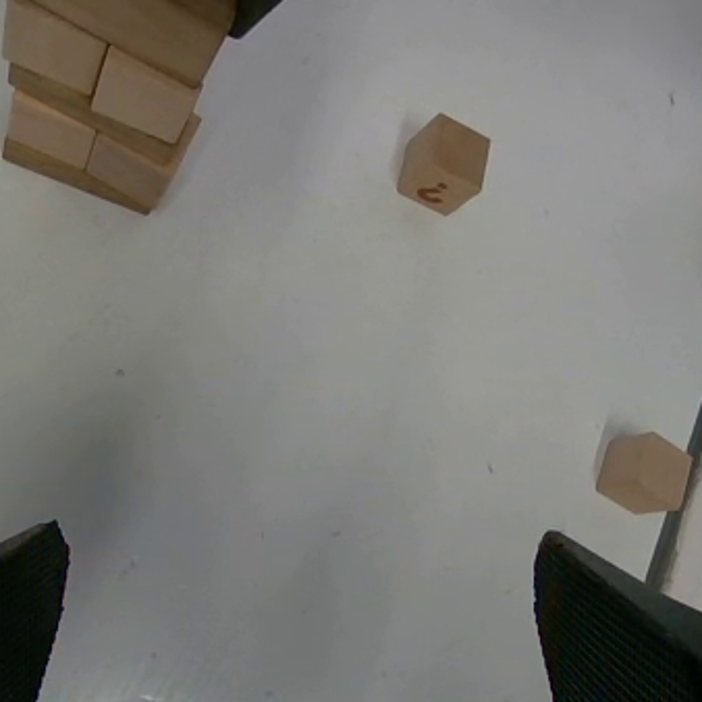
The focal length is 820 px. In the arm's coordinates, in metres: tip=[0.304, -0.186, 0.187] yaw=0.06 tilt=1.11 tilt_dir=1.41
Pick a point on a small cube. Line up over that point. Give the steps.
Small cube: at (138, 96)
Spot straight below the gripper: (127, 574)
Gap right in the image ≈ -0.019 m
Gap up in the image ≈ 0.147 m
Image right, in the arm's axes = (cos(yaw), sin(yaw)) = (cos(0.06), sin(0.06)) = (0.998, 0.060)
Image up, in the arm's axes = (-sin(yaw), cos(yaw)) = (-0.060, 0.998)
Move = gap right · image right + gap up · image up = -0.019 · (0.998, 0.060) + 0.147 · (-0.060, 0.998) = (-0.028, 0.146) m
Target = tip + move = (0.304, -0.186) + (-0.028, 0.146) = (0.276, -0.040) m
Length of the move = √((-0.028)² + 0.146²) = 0.149 m
Lined up before moving (within 0.02 m)? 0.149 ≥ 0.02, so no
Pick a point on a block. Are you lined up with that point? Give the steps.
Block: at (443, 173)
Spot straight below the gripper: (127, 574)
Gap right in the image ≈ 0.127 m
Gap up in the image ≈ 0.183 m
Image right, in the arm's axes = (cos(yaw), sin(yaw)) = (cos(0.06), sin(0.06)) = (0.998, 0.060)
Image up, in the arm's axes = (-sin(yaw), cos(yaw)) = (-0.060, 0.998)
Move = gap right · image right + gap up · image up = 0.127 · (0.998, 0.060) + 0.183 · (-0.060, 0.998) = (0.116, 0.190) m
Target = tip + move = (0.304, -0.186) + (0.116, 0.190) = (0.420, 0.004) m
Length of the move = √(0.116² + 0.190²) = 0.223 m
Lined up (within 0.02 m)? 0.223 ≥ 0.02, so no
